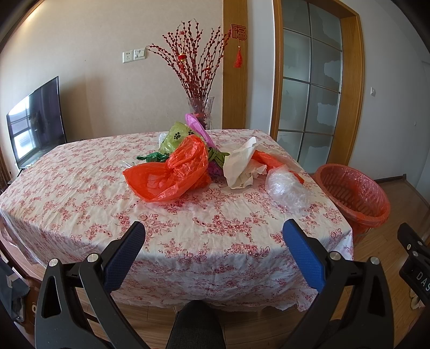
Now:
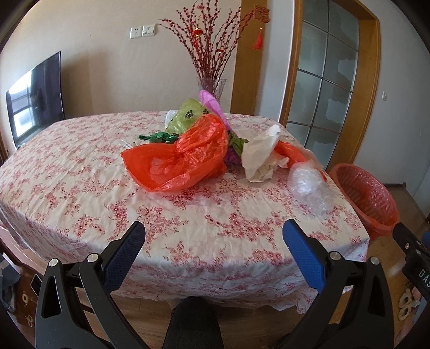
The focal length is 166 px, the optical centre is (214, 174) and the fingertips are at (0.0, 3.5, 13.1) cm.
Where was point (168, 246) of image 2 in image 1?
[163, 243]
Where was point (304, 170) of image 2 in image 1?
[278, 174]
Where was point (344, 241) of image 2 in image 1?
[323, 234]
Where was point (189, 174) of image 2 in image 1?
[177, 185]
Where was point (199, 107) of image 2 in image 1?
[184, 129]
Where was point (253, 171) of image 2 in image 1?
[234, 179]
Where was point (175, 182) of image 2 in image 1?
[167, 193]
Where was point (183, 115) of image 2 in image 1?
[172, 137]
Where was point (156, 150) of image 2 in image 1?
[152, 168]
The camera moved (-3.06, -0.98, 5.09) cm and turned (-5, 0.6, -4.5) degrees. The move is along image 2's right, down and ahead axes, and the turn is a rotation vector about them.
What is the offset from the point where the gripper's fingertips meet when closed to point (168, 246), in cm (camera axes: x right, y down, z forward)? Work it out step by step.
Match in image 1: (163, 243)
Lens distortion: small
Without the rotation = (163, 243) rotated by (5, -0.6, 4.5) degrees = (158, 223)
Disparity in y = 223 - 246 = -23 px
Pixels from centre = 223 - 174 = 49 px
Depth = (focal length * move down - pixels from centre * move ahead) / disparity = (166 * (-0.98) - 49 * 5.09) / (-23) = (-162.68 - 249.41) / (-23) = -412.09 / (-23) = 17.9 cm
Right of the camera: about -5.4 cm
Down from the camera: about 8.6 cm
From the fingertips = (right, down, depth) - fingertips = (-5.4, 8.6, 17.9) - (0.0, 3.5, 13.1) = (-5.4, 5.1, 4.8) cm
If I closed now, would that point be between the fingertips? no
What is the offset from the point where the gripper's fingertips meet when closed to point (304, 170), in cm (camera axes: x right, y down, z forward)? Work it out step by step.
Match in image 1: (278, 174)
Lens distortion: too large to triangulate
Estimated depth: about 24.6 cm
Right of the camera: about 14.9 cm
Down from the camera: about -0.7 cm
From the fingertips = (right, down, depth) - fingertips = (14.9, -0.7, 24.6) - (0.0, 3.5, 13.1) = (14.9, -4.2, 11.5) cm
If I closed now, would that point be between the fingertips? no
